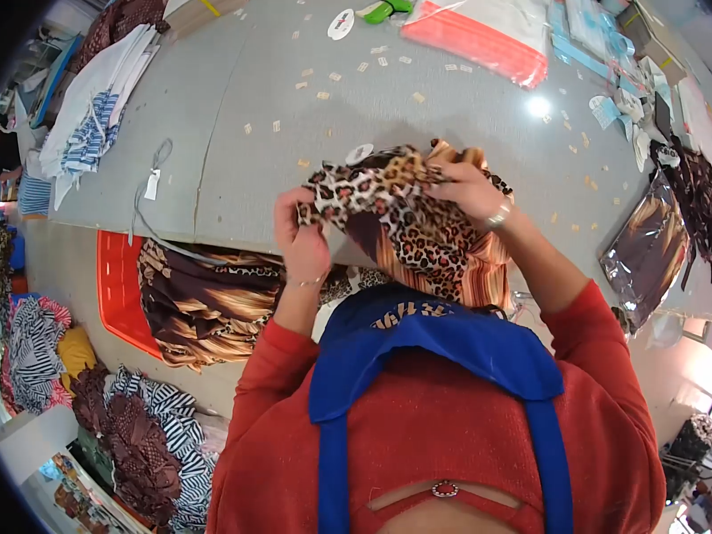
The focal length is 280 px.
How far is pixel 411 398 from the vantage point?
0.194 metres

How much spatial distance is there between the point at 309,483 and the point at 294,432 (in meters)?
0.046

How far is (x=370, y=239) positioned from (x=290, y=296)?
12.4 centimetres

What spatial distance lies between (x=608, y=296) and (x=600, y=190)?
25.0cm

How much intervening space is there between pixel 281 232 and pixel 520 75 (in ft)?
1.889

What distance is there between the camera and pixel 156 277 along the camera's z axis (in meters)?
0.580

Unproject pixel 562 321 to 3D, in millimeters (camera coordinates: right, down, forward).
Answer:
(269, 71, 280)

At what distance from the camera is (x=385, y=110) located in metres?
0.455

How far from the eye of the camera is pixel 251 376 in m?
0.335

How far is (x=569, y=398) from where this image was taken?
0.478ft

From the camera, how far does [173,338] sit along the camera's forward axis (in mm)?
662

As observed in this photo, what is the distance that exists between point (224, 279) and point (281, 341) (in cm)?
33.2

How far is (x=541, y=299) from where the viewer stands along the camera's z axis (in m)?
0.301

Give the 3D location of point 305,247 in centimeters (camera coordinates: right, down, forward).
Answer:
(-5.8, -2.2, 30.9)

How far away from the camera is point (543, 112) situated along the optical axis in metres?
0.409

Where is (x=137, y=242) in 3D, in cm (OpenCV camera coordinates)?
(-73.7, -8.6, 69.9)

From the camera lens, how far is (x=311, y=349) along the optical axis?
1.120 ft
